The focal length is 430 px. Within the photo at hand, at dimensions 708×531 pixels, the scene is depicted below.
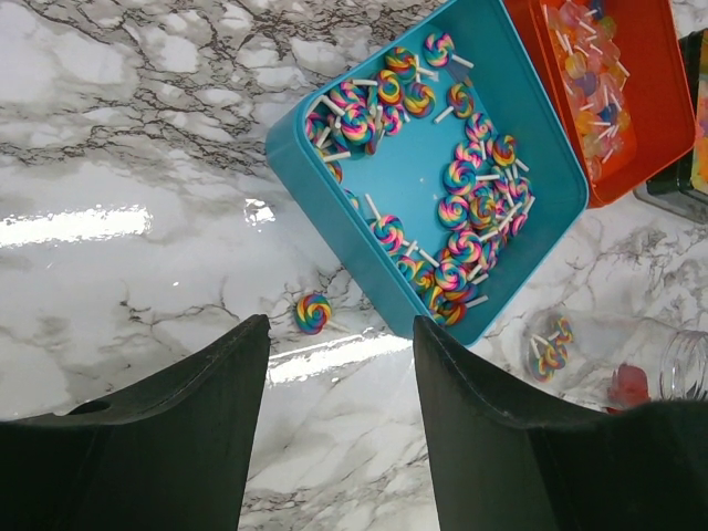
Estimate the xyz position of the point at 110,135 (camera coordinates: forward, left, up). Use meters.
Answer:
(0.232, 0.134, 0.073)

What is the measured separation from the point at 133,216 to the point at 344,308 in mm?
143

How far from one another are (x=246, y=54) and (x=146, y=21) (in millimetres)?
56

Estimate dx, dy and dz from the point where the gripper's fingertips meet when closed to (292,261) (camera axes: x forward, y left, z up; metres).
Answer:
(0.133, 0.036, 0.025)

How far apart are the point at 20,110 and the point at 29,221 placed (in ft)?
0.18

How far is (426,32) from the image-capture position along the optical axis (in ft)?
1.07

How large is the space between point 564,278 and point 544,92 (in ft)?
0.60

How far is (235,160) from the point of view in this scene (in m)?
0.26

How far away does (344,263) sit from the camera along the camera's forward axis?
29.6cm

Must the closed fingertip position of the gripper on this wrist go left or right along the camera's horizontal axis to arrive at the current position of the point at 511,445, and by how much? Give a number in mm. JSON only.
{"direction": "right", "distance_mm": 26}

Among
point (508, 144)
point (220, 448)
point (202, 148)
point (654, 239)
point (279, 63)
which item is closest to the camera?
point (220, 448)

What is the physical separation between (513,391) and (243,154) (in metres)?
0.23

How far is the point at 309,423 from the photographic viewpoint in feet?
0.95

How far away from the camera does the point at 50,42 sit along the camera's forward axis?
0.719 ft

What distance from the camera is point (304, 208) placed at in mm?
280

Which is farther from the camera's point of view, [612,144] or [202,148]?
[612,144]

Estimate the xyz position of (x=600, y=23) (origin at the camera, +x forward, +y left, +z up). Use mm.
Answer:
(424, -241, 245)

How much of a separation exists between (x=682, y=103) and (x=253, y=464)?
49.6 centimetres

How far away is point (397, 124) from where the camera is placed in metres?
0.31

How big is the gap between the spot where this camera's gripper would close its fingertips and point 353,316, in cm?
15.6

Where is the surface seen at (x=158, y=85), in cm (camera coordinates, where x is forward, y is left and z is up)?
(24.3, 11.2, 10.5)

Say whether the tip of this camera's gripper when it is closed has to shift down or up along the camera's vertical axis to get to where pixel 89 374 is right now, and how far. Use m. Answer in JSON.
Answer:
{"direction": "down", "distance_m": 0.037}

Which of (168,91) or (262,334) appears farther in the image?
(168,91)

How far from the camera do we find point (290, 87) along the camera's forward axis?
28.1 cm

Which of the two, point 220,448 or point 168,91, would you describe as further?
point 168,91

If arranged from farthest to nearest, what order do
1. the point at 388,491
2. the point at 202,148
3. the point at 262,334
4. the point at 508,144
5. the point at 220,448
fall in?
the point at 508,144 → the point at 388,491 → the point at 202,148 → the point at 262,334 → the point at 220,448

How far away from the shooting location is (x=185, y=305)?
251mm
